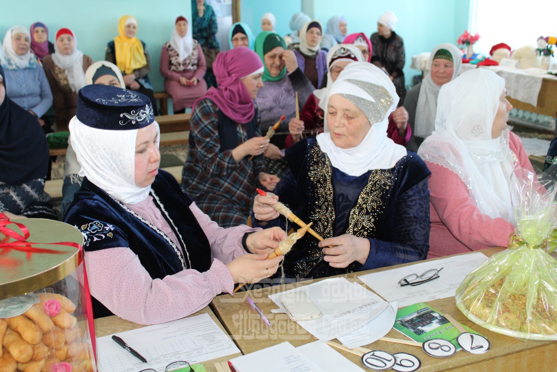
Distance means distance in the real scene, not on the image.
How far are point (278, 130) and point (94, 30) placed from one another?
3445 millimetres

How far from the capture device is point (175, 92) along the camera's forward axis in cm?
652

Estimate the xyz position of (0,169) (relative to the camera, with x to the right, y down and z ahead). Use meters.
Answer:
(-1.56, -0.09, 2.63)

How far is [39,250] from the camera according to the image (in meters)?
0.82

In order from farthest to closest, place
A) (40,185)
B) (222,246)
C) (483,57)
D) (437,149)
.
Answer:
(483,57)
(40,185)
(437,149)
(222,246)

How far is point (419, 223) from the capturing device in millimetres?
1831

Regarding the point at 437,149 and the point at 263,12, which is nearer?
the point at 437,149

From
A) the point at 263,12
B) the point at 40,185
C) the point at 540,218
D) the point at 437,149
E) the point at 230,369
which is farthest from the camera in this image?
the point at 263,12

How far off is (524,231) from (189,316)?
963 millimetres

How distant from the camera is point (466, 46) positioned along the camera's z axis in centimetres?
830

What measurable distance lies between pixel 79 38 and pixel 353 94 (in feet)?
16.9

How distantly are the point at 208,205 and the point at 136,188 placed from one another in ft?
4.28

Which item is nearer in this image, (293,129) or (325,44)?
(293,129)

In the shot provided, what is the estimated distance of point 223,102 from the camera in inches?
116

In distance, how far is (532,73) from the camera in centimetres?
586

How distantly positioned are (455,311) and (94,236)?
102 centimetres

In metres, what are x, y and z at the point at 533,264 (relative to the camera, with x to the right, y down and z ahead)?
(0.69, 0.21, 1.27)

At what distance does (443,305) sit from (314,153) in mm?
881

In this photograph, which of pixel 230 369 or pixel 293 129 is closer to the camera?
pixel 230 369

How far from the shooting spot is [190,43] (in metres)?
6.45

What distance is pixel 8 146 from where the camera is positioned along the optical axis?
2721 millimetres

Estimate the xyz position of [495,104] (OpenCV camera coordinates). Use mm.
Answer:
(999, -376, 2158)

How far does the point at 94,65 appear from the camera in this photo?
3.32 meters
